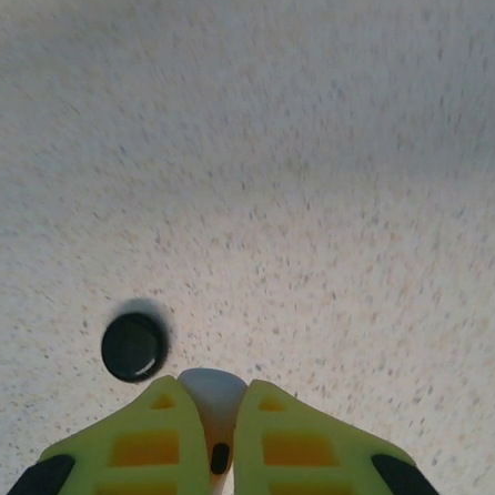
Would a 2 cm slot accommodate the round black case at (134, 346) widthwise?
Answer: Nope.
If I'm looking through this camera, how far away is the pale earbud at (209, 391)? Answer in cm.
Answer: 8.7 cm.
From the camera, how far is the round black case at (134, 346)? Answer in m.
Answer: 0.296 m.
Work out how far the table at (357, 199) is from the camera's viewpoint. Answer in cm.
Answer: 29.2 cm.
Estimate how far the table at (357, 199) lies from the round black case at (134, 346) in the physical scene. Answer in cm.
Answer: 18.1 cm.
